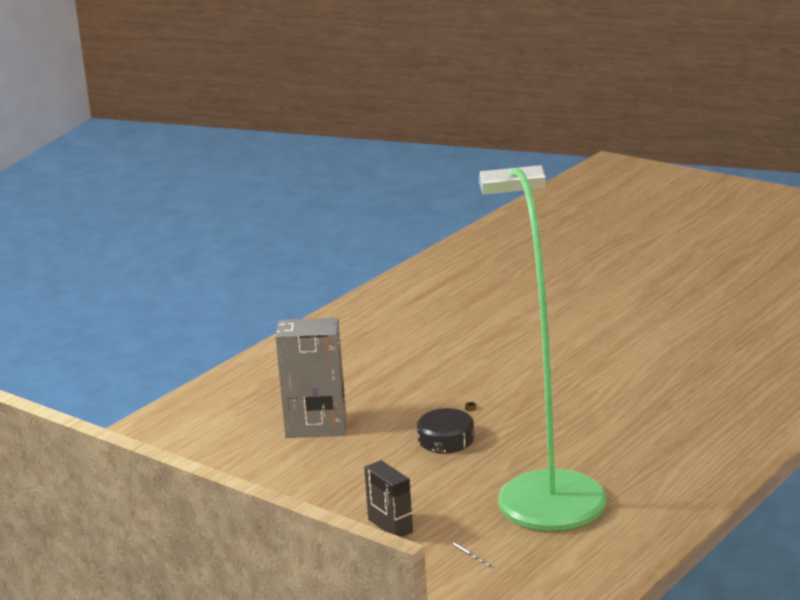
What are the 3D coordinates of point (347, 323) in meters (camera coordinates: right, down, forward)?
(-0.091, 0.041, 2.985)

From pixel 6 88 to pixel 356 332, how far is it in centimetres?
321.3

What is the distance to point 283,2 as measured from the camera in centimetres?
581.9

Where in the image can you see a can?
[445, 430]

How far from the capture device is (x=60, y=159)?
5908mm

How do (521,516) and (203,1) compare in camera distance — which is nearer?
(521,516)

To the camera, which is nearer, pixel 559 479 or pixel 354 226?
pixel 559 479

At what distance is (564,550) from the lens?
2.293m

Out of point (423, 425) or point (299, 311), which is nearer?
point (423, 425)

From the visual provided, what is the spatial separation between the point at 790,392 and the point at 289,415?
2.534ft

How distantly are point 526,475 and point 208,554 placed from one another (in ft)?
2.118

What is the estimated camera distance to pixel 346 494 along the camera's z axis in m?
2.458

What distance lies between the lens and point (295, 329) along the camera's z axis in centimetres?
256.8

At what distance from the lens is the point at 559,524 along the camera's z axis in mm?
2327

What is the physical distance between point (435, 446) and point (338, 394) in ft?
0.553

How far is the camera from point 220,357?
441.5cm

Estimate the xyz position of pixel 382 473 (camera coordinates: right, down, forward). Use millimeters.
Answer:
(-24, 235, 2335)

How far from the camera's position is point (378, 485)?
7.668 ft
